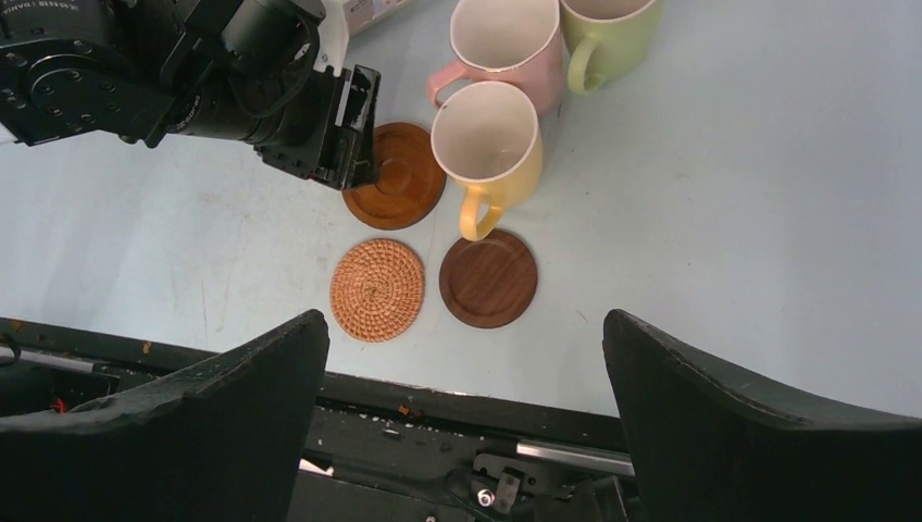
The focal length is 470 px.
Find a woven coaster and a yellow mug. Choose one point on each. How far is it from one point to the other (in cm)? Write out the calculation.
Woven coaster: pixel (378, 288), depth ≈ 44.7 cm
Yellow mug: pixel (488, 143), depth ≈ 41.4 cm
Difference across the image ≈ 16.6 cm
Depth difference = 44.7 - 41.4 = 3.3 cm
Straight-line distance = √(difference across the image² + depth difference²) = √(16.6² + 3.3²) = 16.9 cm
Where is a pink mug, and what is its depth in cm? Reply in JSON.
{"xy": [505, 42], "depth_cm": 39.1}
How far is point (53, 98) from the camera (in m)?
0.217
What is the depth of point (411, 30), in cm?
49.8
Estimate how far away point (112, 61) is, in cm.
22.1
